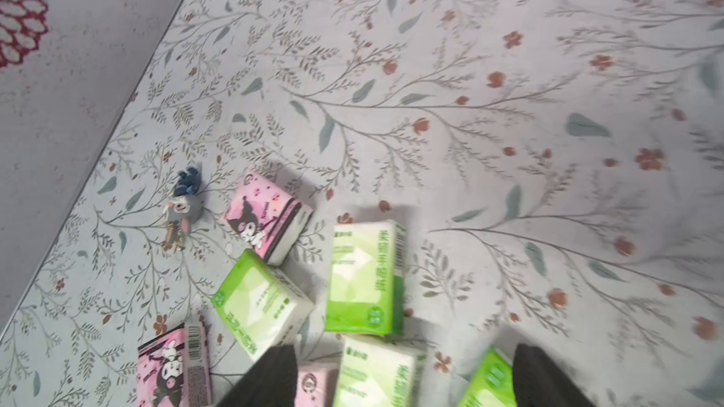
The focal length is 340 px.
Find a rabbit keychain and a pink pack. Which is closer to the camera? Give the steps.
Rabbit keychain: at (184, 208), depth ~ 33.8 cm
Pink pack: at (174, 364), depth ~ 27.3 cm
Depths: 27.3 < 33.8
Answer: pink pack
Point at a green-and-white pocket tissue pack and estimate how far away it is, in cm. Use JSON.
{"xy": [379, 379], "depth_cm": 21.6}
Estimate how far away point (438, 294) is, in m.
0.251
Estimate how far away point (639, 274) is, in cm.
21.3
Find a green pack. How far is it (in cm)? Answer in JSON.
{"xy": [365, 296], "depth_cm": 23.9}
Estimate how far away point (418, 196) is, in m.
0.283
